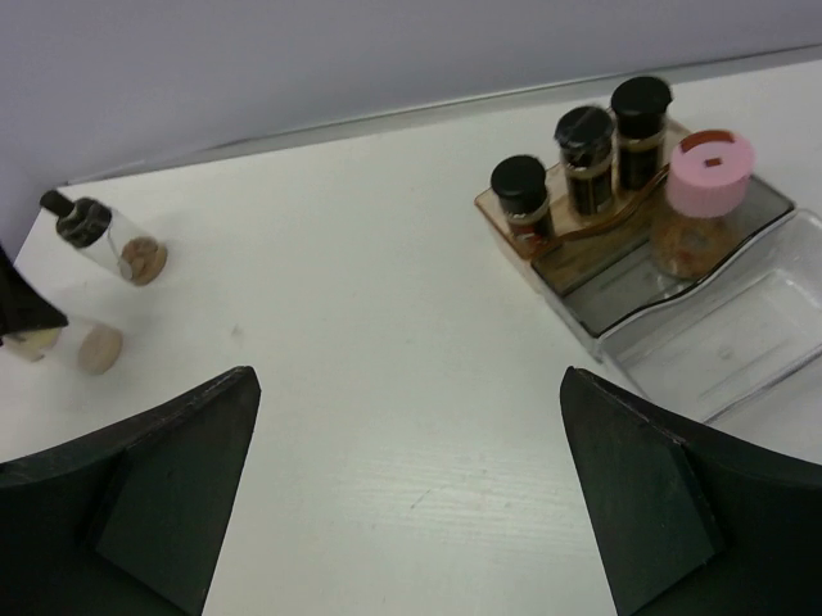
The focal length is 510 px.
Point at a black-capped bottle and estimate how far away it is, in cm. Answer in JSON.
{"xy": [583, 134], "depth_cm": 35.9}
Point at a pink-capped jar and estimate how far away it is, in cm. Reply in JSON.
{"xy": [695, 234], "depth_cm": 34.6}
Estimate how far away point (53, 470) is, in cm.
7.4
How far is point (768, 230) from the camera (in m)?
0.329
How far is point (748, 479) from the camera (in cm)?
6.6
